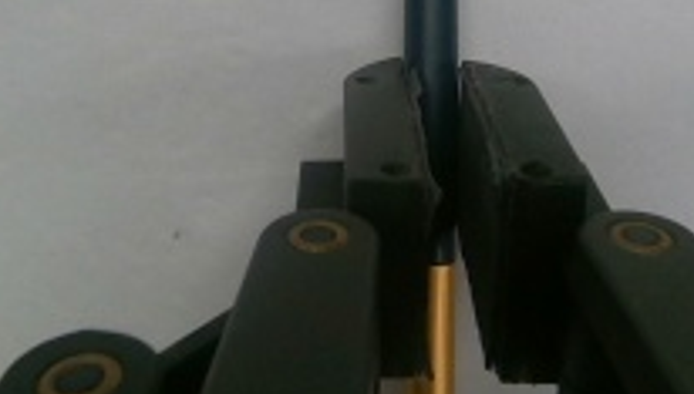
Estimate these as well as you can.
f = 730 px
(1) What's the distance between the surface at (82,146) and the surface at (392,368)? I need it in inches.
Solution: 2.4 in
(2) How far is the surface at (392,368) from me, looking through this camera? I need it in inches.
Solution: 3.2 in
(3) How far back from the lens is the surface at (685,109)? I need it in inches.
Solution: 4.4 in
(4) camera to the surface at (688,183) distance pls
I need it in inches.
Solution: 4.4 in
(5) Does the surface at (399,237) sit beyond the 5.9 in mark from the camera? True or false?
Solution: False
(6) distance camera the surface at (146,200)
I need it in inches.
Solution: 4.4 in
